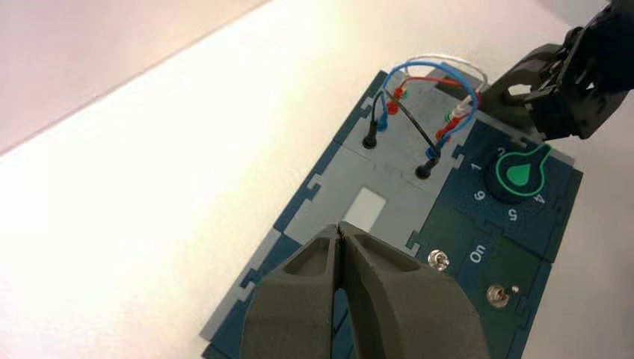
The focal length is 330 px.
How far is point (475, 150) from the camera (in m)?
0.31
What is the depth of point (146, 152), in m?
0.39
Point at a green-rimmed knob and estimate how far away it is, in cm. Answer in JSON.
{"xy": [516, 176], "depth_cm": 27.8}
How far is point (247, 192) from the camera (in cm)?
37.7
